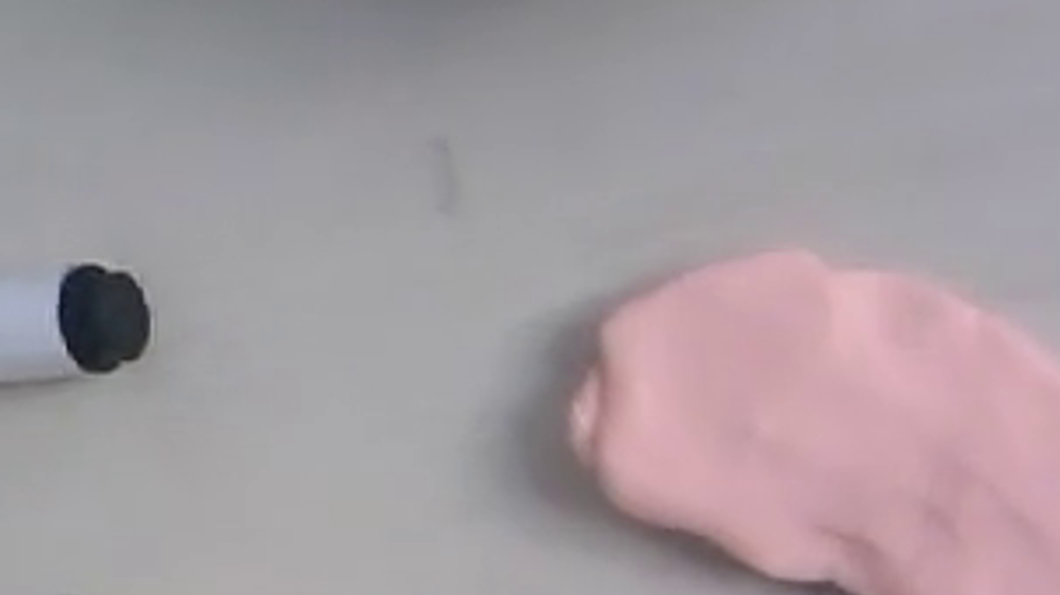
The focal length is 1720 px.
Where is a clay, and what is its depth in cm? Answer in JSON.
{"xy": [855, 428], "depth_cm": 21.4}
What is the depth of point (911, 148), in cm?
21.9
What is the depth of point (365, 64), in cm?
23.9
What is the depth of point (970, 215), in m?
0.217
